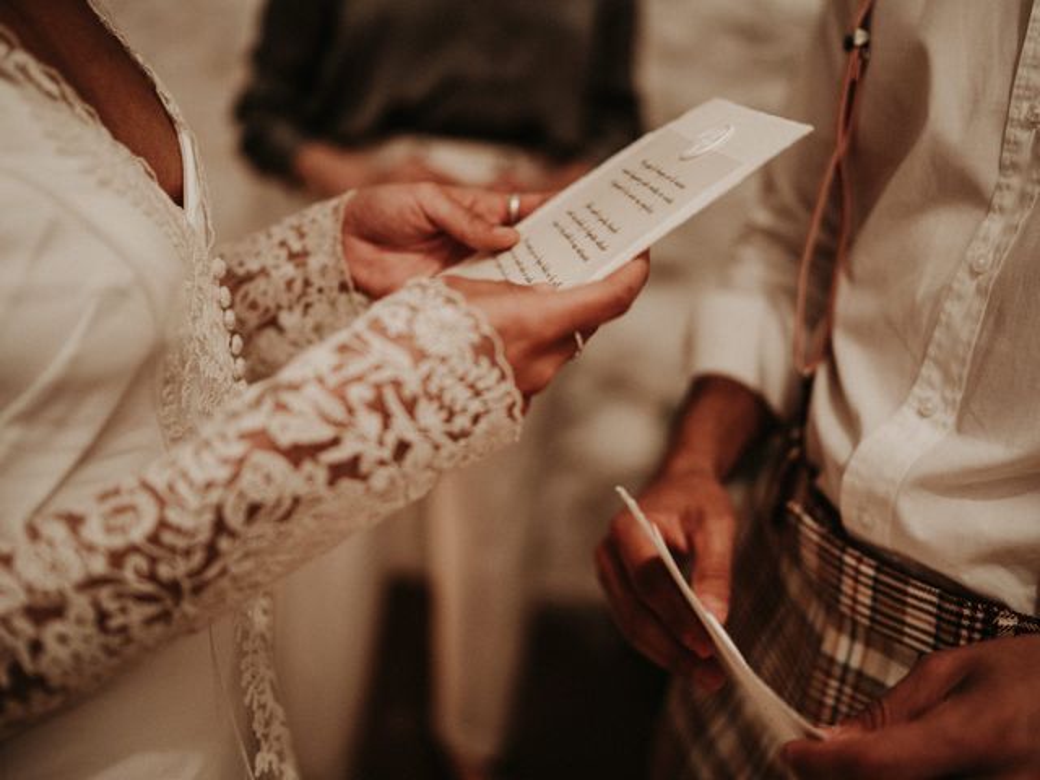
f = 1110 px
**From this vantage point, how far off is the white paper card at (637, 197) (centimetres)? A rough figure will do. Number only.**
51

